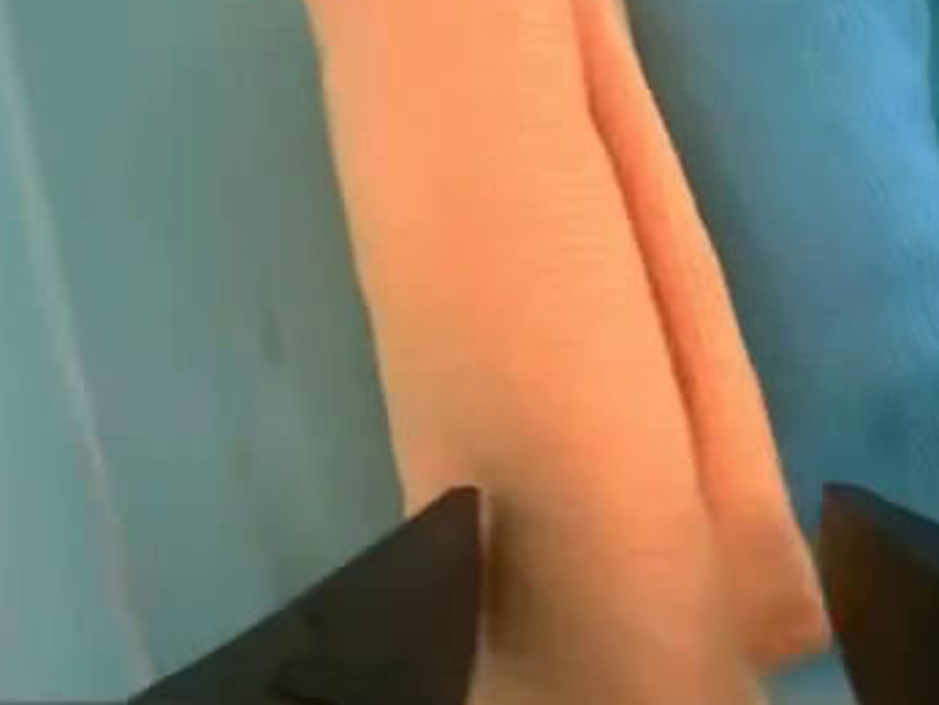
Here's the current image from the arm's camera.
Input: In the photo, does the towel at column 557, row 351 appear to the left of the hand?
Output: yes
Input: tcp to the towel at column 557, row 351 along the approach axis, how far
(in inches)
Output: 0.2
